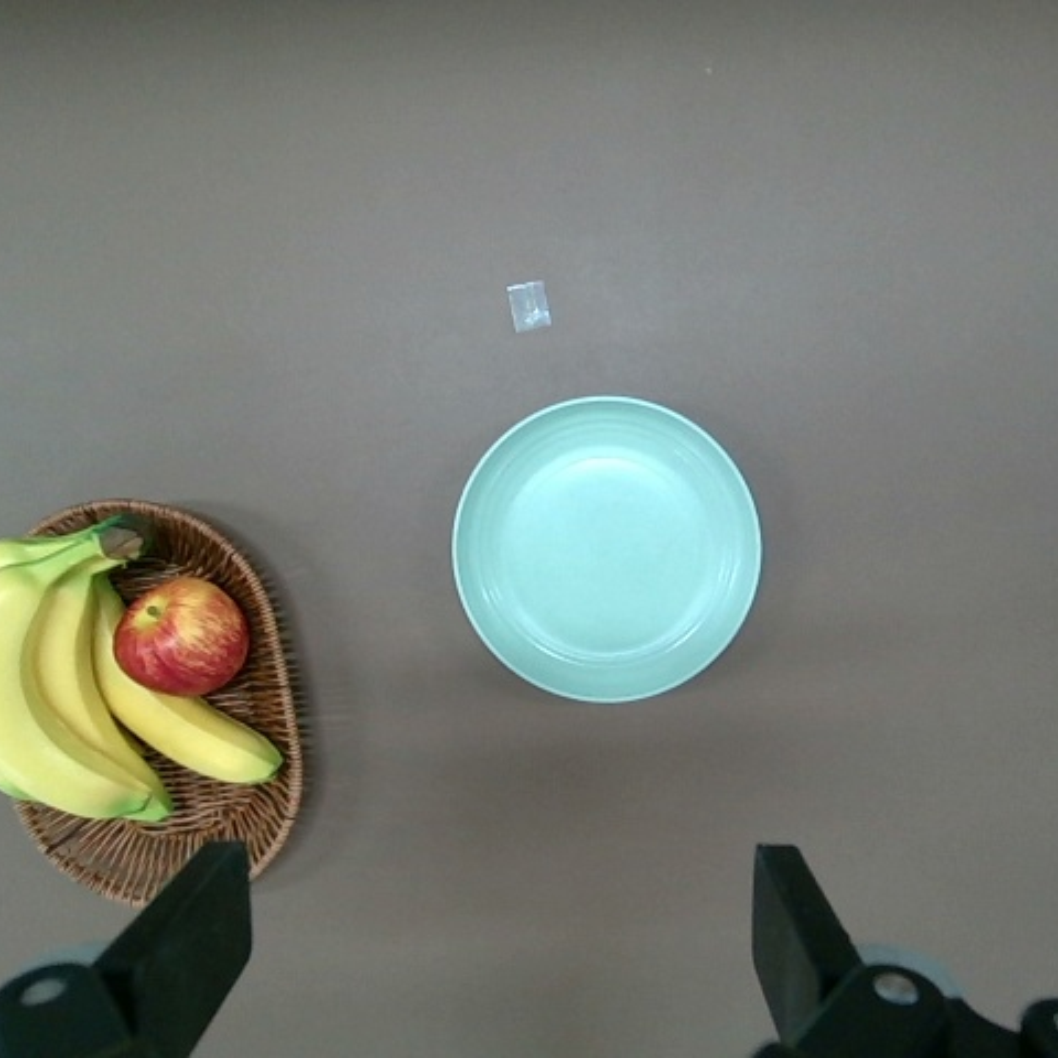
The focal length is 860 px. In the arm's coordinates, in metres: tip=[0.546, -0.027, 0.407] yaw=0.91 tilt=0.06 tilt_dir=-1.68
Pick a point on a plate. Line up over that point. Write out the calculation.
Plate: pixel (607, 534)
Going straight down, the gripper lands at: (575, 557)
Gap right in the image ≈ 0.021 m
Gap up in the image ≈ 0.015 m
Image right, in the arm's axes = (cos(yaw), sin(yaw)) = (cos(0.91), sin(0.91)) = (0.614, 0.790)
Image up, in the arm's axes = (-sin(yaw), cos(yaw)) = (-0.790, 0.614)
Move = gap right × image right + gap up × image up = 0.021 × (0.614, 0.790) + 0.015 × (-0.790, 0.614) = (0.001, 0.026) m
New position = tip + move = (0.546, -0.027) + (0.001, 0.026) = (0.547, -0.001) m
Length of the move = √(0.001² + 0.026²) = 0.026 m
Lined up already (within 0.02 m)? 0.026 ≥ 0.02, so no
